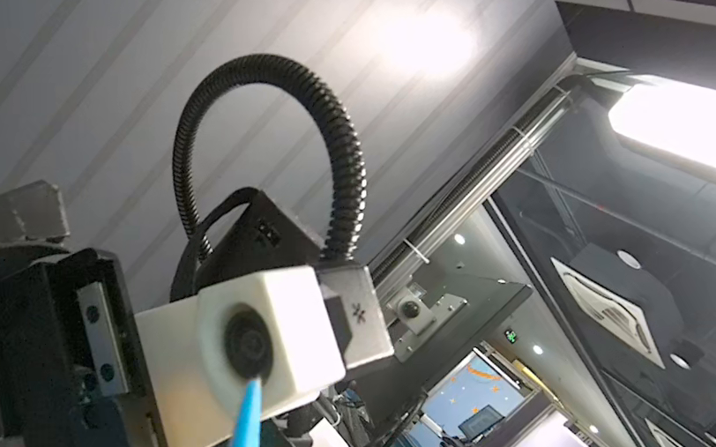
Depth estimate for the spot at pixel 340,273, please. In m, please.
Approximately 0.170 m.
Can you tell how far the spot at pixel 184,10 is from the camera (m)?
Approximately 0.594 m.
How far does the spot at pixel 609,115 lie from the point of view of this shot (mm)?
Approximately 797 mm.
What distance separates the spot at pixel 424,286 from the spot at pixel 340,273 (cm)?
Approximately 81.5 cm.
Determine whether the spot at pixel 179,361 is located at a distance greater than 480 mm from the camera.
No.
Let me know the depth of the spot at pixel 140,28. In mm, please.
Approximately 577 mm.
